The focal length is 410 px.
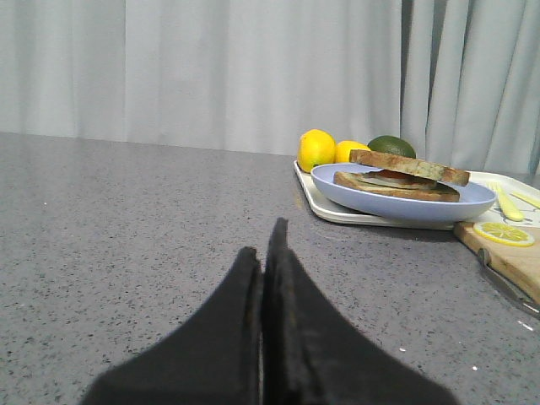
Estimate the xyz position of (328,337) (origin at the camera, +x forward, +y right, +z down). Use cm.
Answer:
(7.3, 1.0, 2.7)

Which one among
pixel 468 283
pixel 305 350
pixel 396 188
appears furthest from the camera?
pixel 396 188

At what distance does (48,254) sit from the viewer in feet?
1.146

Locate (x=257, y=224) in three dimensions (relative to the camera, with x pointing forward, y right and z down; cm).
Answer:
(45.3, -1.4, 4.5)

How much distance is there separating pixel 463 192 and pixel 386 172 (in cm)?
11.2

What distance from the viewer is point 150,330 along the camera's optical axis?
266 millimetres

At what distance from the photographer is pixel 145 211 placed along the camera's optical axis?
0.462 m

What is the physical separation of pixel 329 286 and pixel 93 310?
0.177m

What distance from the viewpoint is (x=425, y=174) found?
486 mm

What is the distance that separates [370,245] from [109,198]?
30.3cm

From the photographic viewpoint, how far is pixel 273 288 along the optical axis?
4.07 inches

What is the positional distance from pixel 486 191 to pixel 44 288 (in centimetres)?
49.1

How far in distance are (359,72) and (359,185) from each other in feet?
1.096

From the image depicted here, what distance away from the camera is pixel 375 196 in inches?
17.04

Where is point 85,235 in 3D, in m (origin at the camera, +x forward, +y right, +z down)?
(0.391, -0.173, 0.049)

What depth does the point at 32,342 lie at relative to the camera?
0.247 meters

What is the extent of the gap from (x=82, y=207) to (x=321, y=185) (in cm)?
27.0

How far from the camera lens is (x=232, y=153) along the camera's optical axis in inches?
30.92

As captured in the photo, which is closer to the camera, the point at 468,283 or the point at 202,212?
the point at 468,283

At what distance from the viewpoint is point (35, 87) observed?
2.434ft

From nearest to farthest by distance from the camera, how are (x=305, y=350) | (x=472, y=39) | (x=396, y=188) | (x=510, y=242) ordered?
(x=305, y=350) → (x=510, y=242) → (x=396, y=188) → (x=472, y=39)

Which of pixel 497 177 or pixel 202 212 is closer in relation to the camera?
pixel 202 212

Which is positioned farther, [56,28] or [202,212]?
[56,28]
